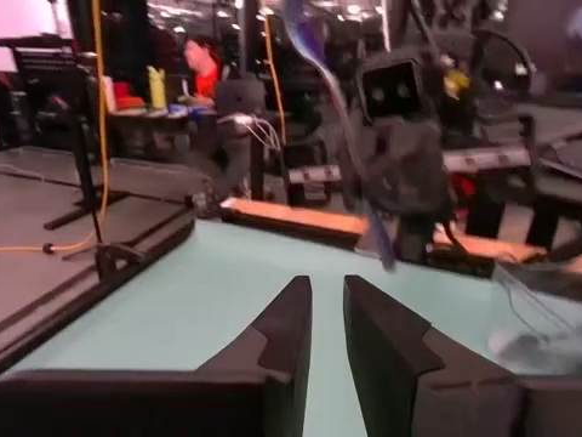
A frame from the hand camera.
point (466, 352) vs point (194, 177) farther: Point (194, 177)
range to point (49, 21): 2.0 meters
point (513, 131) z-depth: 0.3 meters
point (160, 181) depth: 3.6 meters
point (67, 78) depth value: 2.0 meters
